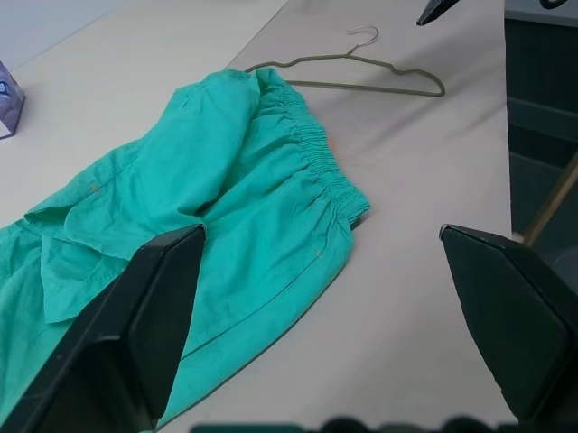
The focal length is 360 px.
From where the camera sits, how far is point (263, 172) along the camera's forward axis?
0.32 meters

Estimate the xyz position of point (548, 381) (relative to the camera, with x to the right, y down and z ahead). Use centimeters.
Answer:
(4.7, 3.0, 6.3)

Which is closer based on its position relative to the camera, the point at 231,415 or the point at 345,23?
the point at 231,415

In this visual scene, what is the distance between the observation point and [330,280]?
0.26 meters

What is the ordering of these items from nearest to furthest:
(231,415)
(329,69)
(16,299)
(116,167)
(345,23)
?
1. (231,415)
2. (16,299)
3. (116,167)
4. (329,69)
5. (345,23)

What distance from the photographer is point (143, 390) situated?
6.5 cm

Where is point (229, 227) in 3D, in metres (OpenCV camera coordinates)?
(-0.046, 0.010, 0.301)

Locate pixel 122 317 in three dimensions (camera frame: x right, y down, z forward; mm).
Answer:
(-28, 17, 62)

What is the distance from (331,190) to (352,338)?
12.7cm

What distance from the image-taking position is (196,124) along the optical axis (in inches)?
13.15

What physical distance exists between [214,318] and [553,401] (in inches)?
8.13

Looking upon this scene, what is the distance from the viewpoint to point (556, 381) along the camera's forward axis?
62mm

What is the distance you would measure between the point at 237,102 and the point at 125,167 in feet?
0.39

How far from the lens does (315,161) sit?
334mm

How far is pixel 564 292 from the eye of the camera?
65mm

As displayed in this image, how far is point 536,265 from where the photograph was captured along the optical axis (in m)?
0.07

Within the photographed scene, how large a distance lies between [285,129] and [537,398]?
317 mm

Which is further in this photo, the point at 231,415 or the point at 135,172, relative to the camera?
the point at 135,172

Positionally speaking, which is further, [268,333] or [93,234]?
[93,234]

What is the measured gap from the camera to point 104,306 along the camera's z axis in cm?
6.4

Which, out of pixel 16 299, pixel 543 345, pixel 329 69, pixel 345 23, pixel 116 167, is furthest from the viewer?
pixel 345 23

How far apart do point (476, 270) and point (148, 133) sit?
334mm

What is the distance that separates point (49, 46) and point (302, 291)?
70.8 cm
